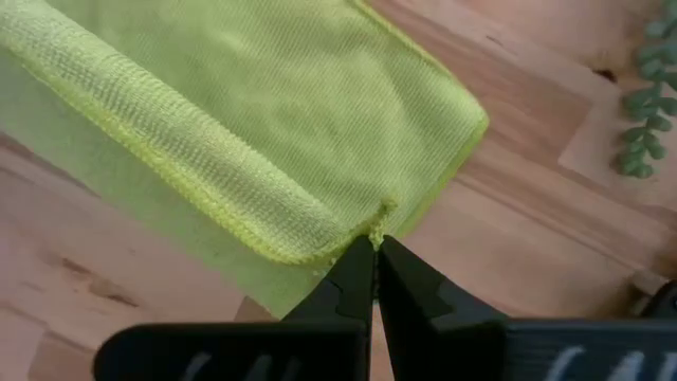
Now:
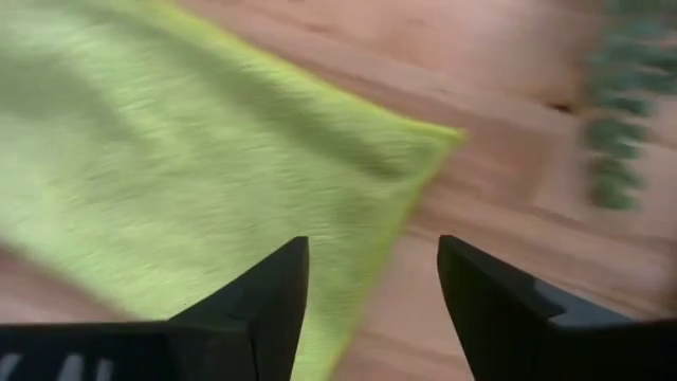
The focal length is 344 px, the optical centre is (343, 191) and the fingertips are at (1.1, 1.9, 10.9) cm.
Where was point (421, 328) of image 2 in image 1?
[451, 263]
